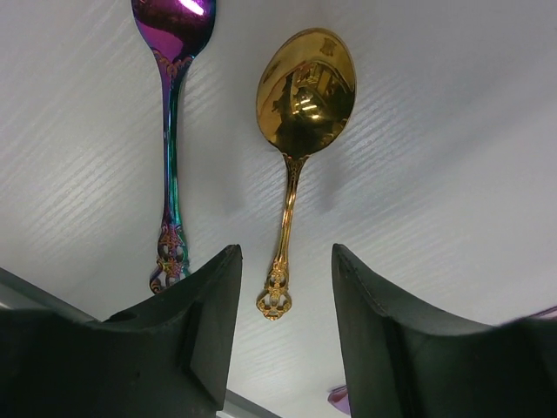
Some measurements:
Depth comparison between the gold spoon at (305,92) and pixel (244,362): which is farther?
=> Pixel (244,362)
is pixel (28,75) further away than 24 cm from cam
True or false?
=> False
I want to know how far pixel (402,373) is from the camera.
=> Around 5.8 cm
